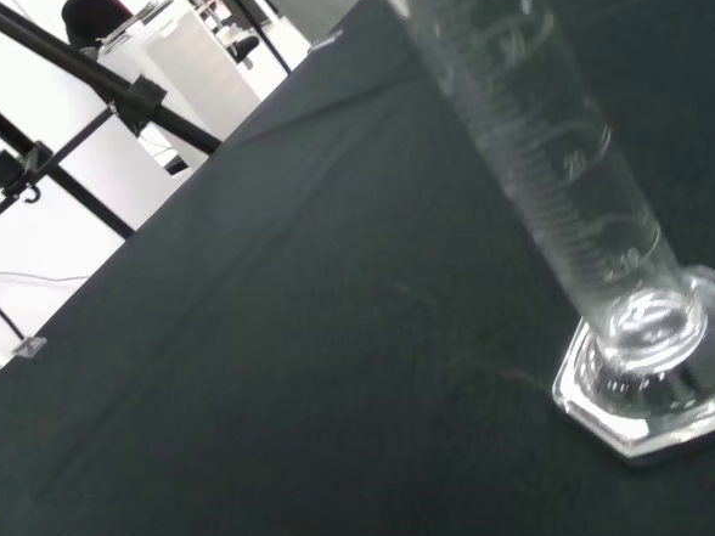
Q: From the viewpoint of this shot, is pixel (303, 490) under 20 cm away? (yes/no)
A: no
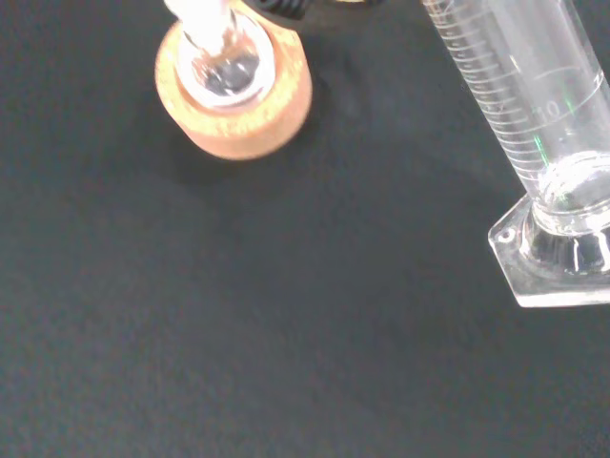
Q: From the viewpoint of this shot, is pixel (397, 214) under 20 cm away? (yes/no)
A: no
